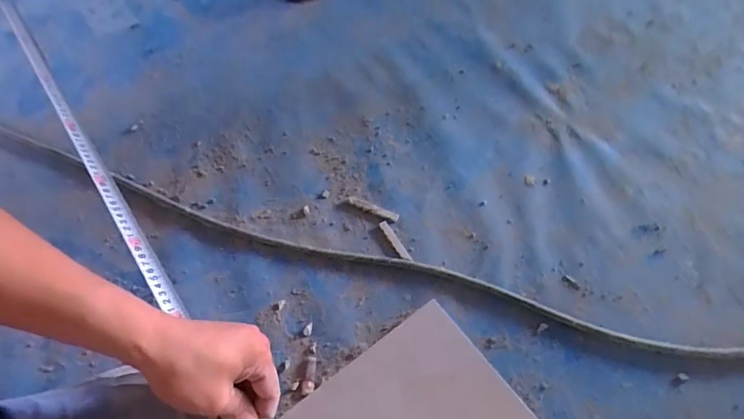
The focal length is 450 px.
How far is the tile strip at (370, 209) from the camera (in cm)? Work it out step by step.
Opposite edges: (344, 198), (398, 219)
Physical size ≈ 7.0 cm
Apparent size = √((398 - 344)² + (219 - 198)²) = 58 px
Depth = focal length · physical size / apparent size = 450 · 7.0 / 58 = 54.3 cm
